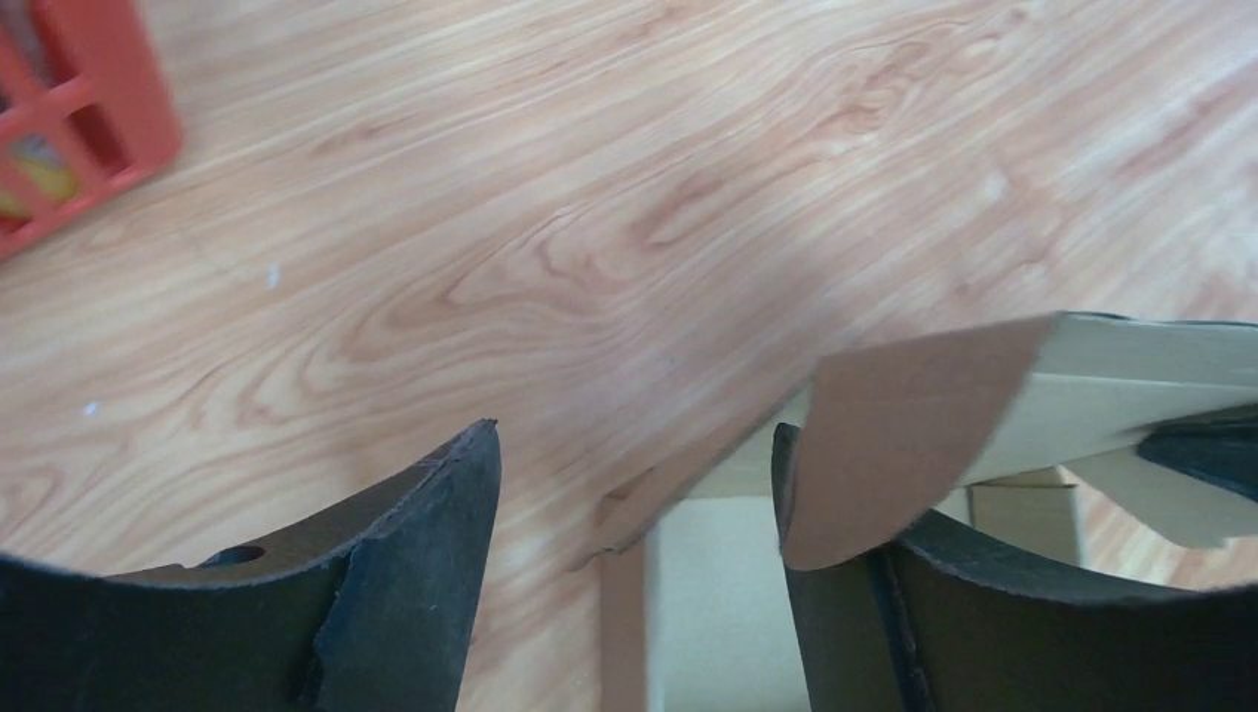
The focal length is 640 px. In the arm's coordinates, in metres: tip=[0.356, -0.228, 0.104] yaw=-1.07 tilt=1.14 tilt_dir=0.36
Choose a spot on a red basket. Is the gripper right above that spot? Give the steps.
Red basket: at (89, 103)
Going straight down, the gripper lands at: (559, 462)
Gap right in the image ≈ -0.130 m
Gap up in the image ≈ 0.077 m
Image right, in the arm's axes = (cos(yaw), sin(yaw)) = (cos(-1.07), sin(-1.07)) = (0.480, -0.877)
Image up, in the arm's axes = (-sin(yaw), cos(yaw)) = (0.877, 0.480)
Move = gap right * image right + gap up * image up = -0.130 * (0.480, -0.877) + 0.077 * (0.877, 0.480) = (0.005, 0.151) m
New position = tip + move = (0.356, -0.228) + (0.005, 0.151) = (0.361, -0.077) m
Distance to move = sqrt(0.005^2 + 0.151^2) = 0.151 m
Lined up (within 0.02 m)? 0.151 >= 0.02, so no
